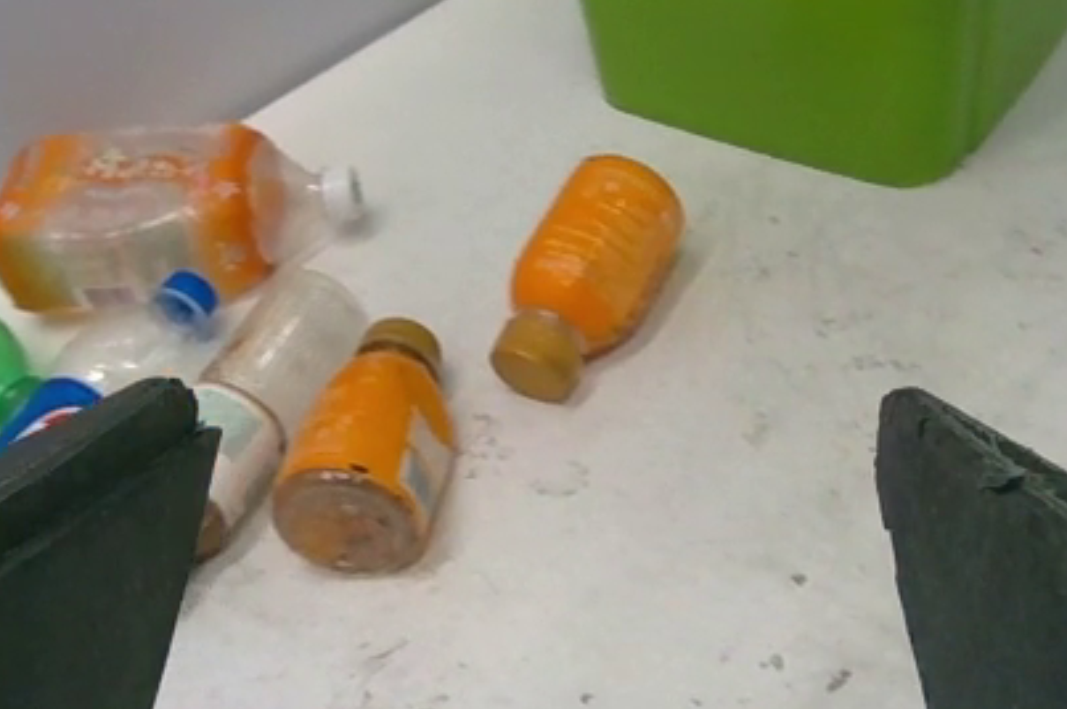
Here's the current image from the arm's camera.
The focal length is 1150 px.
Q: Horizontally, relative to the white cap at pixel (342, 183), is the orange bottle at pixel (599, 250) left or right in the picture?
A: right
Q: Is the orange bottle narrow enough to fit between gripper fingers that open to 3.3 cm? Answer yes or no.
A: no
